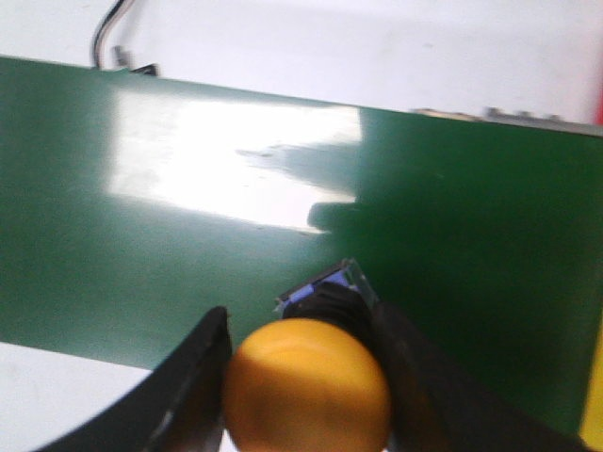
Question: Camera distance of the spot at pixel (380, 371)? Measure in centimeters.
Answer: The camera is 9.7 centimeters from the spot at pixel (380, 371).

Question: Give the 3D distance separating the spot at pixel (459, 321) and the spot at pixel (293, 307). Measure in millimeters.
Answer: Close to 138 millimeters.

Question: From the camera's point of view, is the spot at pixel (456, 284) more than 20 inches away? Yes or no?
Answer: No

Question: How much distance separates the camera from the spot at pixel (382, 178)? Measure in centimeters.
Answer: I'd estimate 22.8 centimeters.

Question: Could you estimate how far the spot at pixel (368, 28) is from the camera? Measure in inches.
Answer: I'd estimate 11.6 inches.

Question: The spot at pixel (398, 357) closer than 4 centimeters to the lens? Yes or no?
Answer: No

